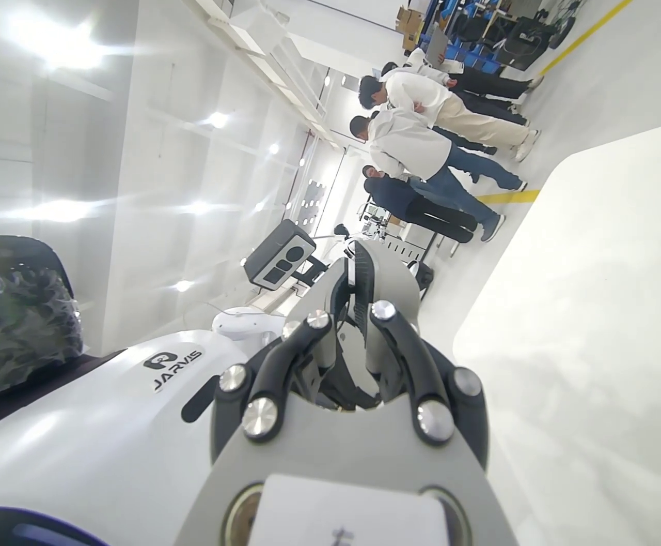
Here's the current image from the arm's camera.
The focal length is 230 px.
More than 0.2 m between the camera and point (x=492, y=352)?
Yes.

Judge whether point (x=510, y=137) lies more than 4 m away from the camera.
No.

farther from camera: point (x=515, y=195) than point (x=130, y=102)?
No.

How much more distant than point (x=587, y=428) is point (x=500, y=272)? Measure in metres.
~0.315 m.

In this picture, how far from the camera is point (x=614, y=200)? Measure in metres.
~0.399 m.

What is the distance between point (x=614, y=200) and point (x=500, y=272), measured point to point? Measure in metres.
~0.261 m.

